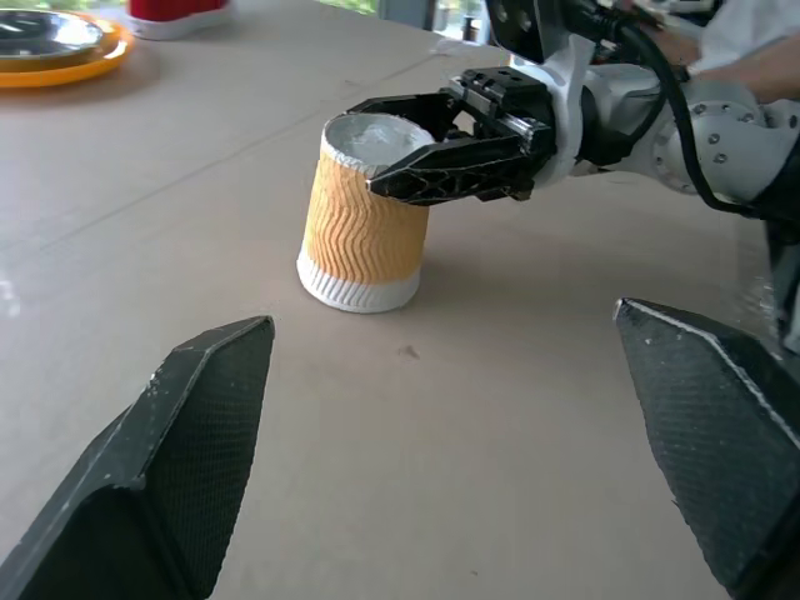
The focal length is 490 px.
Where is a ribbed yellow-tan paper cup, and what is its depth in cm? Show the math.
Pixel: (359, 259)
Edges: (352, 311), (380, 113)
Apparent size = sqrt((380 - 352)^2 + (311 - 113)^2) = 200 px
Real size ≈ 11.1 cm
Distance from the camera = focal length * real size / apparent size = 490 * 11.1 / 200 = 27.2 cm
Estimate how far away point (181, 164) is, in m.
0.386
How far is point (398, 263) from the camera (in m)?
0.277
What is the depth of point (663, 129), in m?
0.273
